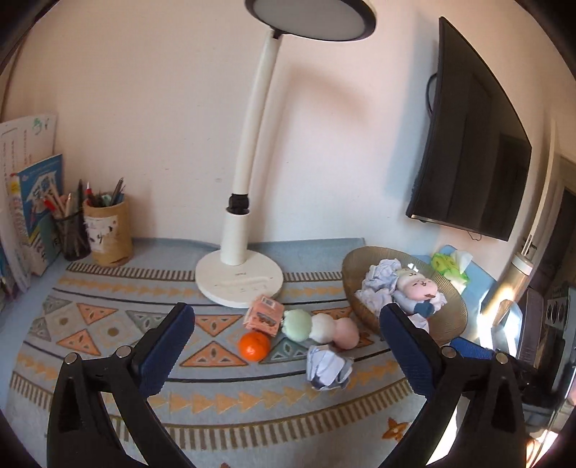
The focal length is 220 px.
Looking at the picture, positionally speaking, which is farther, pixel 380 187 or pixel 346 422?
pixel 380 187

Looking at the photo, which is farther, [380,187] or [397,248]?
[397,248]

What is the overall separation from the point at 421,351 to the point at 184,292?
13.40 inches

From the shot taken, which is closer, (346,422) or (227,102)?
(346,422)

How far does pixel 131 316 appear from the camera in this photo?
0.818ft

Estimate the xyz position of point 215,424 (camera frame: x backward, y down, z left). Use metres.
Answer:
(-0.159, 0.189, 0.072)

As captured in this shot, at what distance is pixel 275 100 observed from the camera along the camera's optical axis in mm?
346

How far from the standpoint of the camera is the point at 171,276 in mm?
349

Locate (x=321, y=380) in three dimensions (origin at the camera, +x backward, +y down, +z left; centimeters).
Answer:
(-20.7, 15.4, -4.0)

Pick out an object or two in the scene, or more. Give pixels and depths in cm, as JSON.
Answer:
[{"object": "patterned mat", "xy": [108, 324], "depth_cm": 22.1}]

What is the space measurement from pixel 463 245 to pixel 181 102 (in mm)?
1045

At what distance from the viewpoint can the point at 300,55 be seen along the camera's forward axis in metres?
0.31

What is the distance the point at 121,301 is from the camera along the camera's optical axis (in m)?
0.26

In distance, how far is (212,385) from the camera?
203 mm

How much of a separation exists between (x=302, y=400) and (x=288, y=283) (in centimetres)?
22.4

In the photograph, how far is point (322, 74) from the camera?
1.104ft

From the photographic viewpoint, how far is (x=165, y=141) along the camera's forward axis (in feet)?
1.08

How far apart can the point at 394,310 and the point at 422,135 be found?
0.55 meters
